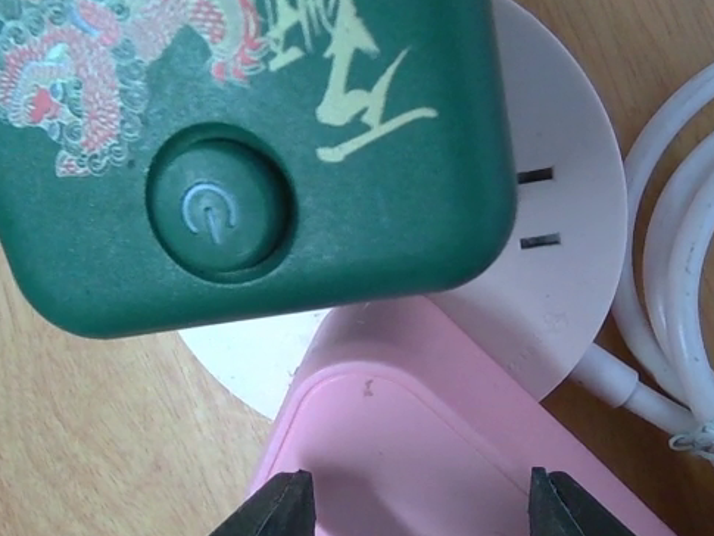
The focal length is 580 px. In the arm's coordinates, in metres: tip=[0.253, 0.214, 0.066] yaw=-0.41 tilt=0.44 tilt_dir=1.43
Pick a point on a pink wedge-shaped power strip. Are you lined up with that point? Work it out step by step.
Pink wedge-shaped power strip: at (418, 441)
Going straight down, the gripper lands at: (424, 492)
Offset right in the picture ≈ -0.001 m
Offset up in the picture ≈ 0.009 m
Picture right, in the arm's axes = (cos(yaw), sin(yaw)) = (cos(-0.41), sin(-0.41)) = (0.917, -0.399)
Picture up, in the arm's axes = (-sin(yaw), cos(yaw)) = (0.399, 0.917)
Move = offset right × picture right + offset up × picture up = -0.001 × (0.917, -0.399) + 0.009 × (0.399, 0.917) = (0.003, 0.009) m
Goal = tip + move = (0.253, 0.214) + (0.003, 0.009) = (0.256, 0.223) m
Distance to move = √(0.003² + 0.009²) = 0.009 m
Lined up (within 0.02 m)? 0.009 < 0.02, so yes
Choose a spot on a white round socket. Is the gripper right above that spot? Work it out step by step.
White round socket: at (533, 309)
Going straight down, the gripper lands at: (424, 492)
Offset right in the picture ≈ 0.020 m
Offset up in the picture ≈ 0.030 m
Picture right, in the arm's axes = (cos(yaw), sin(yaw)) = (cos(-0.41), sin(-0.41)) = (0.917, -0.399)
Picture up, in the arm's axes = (-sin(yaw), cos(yaw)) = (0.399, 0.917)
Move = offset right × picture right + offset up × picture up = 0.020 × (0.917, -0.399) + 0.030 × (0.399, 0.917) = (0.030, 0.020) m
Goal = tip + move = (0.253, 0.214) + (0.030, 0.020) = (0.283, 0.234) m
Distance to move = √(0.030² + 0.020²) = 0.036 m
Lined up (within 0.02 m)? 0.036 ≥ 0.02, so no
